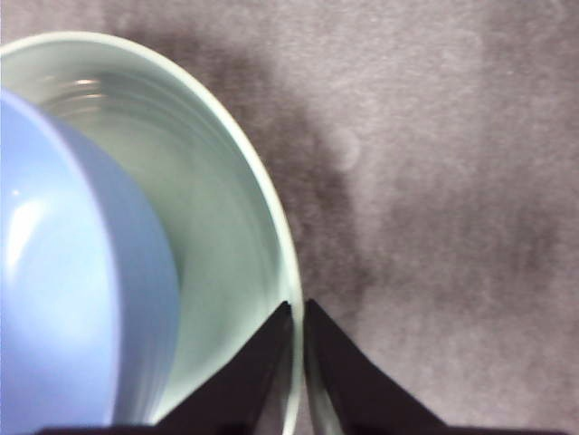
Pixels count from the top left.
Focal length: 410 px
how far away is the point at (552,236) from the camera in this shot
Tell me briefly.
The point at (552,236) sits 121 mm from the camera.

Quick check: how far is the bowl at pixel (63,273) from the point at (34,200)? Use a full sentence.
The vector from the bowl at pixel (63,273) to the point at (34,200) has a length of 31 mm.

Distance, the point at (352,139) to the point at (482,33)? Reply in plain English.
Straight-line distance, the point at (352,139) to the point at (482,33): 52 mm.

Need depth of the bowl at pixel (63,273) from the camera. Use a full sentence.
The camera sees the bowl at pixel (63,273) at a depth of 162 mm.

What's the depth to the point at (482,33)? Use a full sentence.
The photo places the point at (482,33) at a depth of 130 mm.

